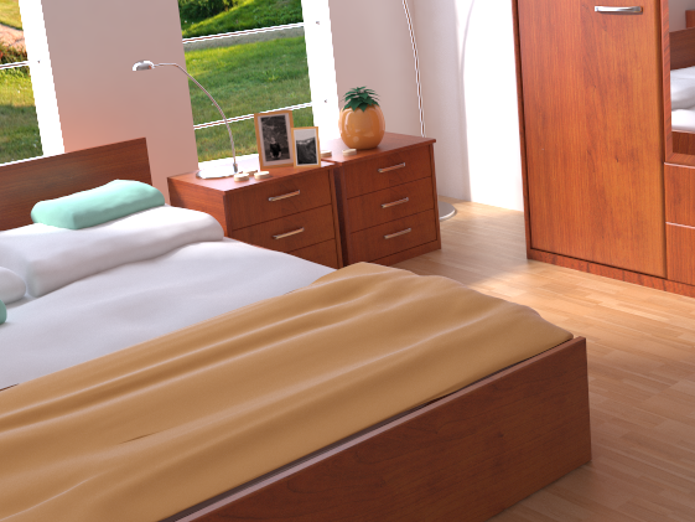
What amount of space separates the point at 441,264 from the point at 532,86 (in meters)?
0.73

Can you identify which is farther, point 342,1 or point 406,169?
point 342,1

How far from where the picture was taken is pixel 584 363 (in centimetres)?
241

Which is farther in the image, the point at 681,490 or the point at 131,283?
the point at 131,283

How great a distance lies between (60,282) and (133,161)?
0.82 m

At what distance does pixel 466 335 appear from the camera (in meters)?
2.39

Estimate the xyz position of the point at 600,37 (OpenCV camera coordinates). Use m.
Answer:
(0.81, -0.71, 3.42)

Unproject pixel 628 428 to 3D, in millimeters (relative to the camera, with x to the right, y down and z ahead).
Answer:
(673, 402, 2614)

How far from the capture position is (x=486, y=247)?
4.13 m

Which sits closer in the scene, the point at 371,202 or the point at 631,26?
the point at 631,26

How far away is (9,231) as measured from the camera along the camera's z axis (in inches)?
136

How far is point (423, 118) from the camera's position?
4.68 m

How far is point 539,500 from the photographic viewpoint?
7.72 feet

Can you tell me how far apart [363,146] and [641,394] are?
156 cm

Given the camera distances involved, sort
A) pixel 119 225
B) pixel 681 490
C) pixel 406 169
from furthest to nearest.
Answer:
pixel 406 169 → pixel 119 225 → pixel 681 490

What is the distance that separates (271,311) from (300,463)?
26.3 inches

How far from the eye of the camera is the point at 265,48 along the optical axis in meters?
6.35

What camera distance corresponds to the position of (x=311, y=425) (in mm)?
2100

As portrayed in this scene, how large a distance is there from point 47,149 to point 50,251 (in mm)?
991

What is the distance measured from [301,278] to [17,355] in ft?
2.38

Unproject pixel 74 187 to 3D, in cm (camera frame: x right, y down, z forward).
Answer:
(-89, -25, 374)

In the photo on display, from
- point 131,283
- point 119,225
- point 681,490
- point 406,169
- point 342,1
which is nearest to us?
point 681,490

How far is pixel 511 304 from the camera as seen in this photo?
2.57m
